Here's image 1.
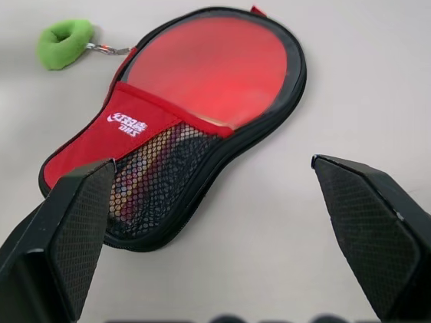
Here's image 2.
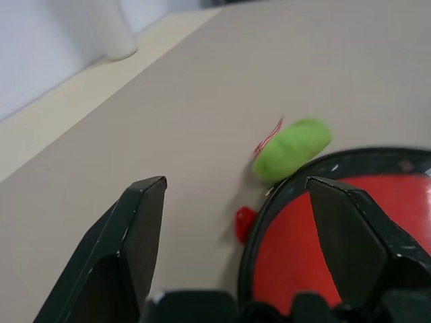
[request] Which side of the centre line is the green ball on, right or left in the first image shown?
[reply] Left.
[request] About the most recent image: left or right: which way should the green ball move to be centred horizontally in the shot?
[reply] Left.
